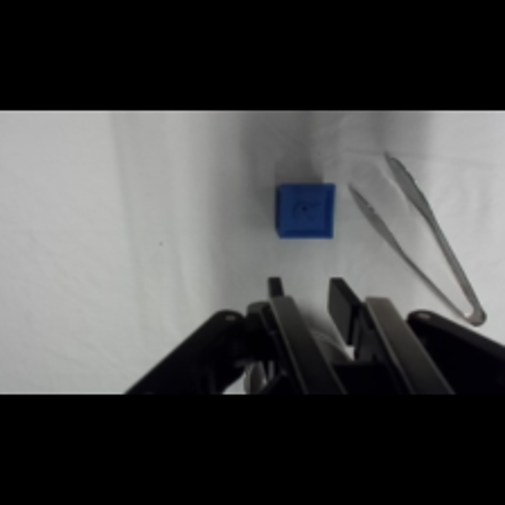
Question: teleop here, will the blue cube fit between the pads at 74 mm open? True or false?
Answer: true

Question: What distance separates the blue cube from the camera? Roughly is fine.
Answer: 282 mm

